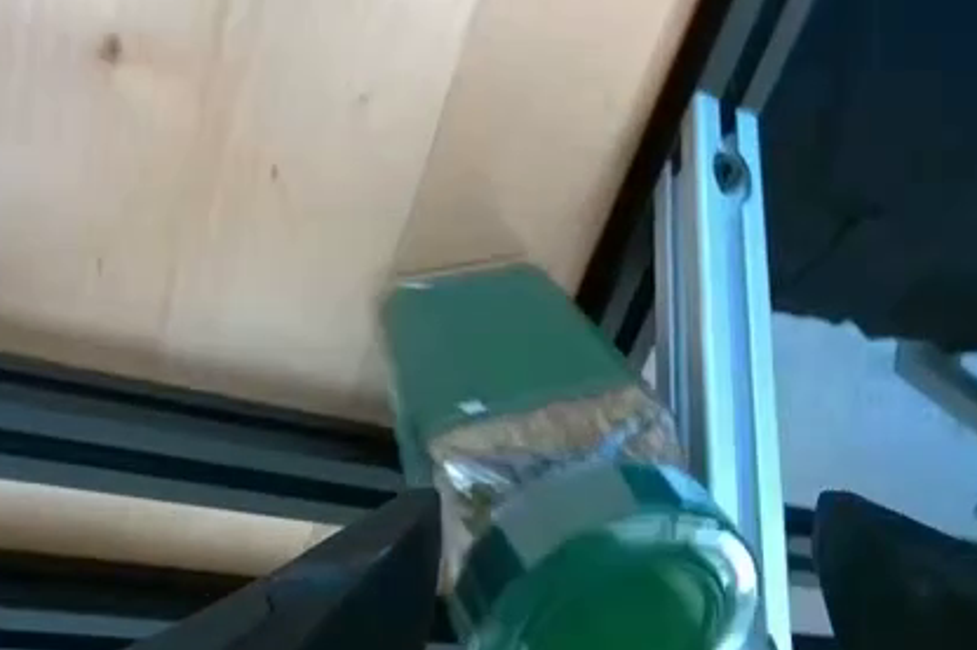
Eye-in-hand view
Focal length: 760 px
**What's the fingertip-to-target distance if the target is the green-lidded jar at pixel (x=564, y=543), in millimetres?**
11 mm

